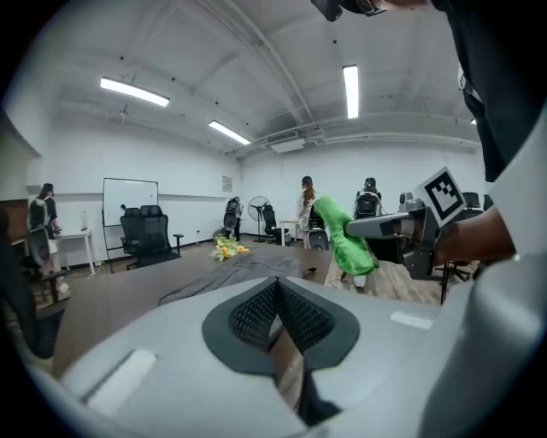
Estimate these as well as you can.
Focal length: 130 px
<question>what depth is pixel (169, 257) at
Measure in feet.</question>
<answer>4.5</answer>
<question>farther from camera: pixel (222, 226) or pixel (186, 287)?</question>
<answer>pixel (222, 226)</answer>
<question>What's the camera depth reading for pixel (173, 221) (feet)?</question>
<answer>9.2</answer>
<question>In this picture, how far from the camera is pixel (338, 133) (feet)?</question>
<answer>9.4</answer>
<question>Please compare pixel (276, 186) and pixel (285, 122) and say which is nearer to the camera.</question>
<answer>pixel (285, 122)</answer>
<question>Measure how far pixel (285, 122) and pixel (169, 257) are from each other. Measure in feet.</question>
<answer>12.7</answer>
